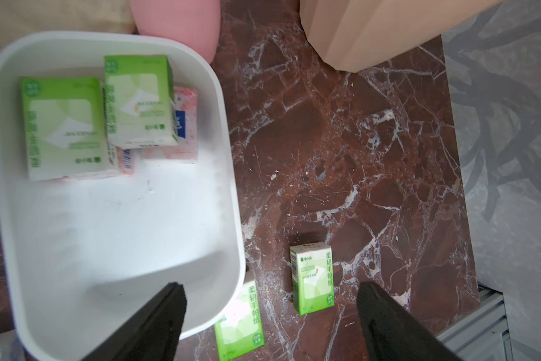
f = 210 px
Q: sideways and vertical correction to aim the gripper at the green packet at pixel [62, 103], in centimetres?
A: left: 16; up: 6
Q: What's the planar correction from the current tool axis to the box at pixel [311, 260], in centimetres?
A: right: 5; down: 12
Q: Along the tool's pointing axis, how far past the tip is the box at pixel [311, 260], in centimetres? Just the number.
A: 13
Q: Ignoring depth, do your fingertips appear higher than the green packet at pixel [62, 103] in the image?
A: no
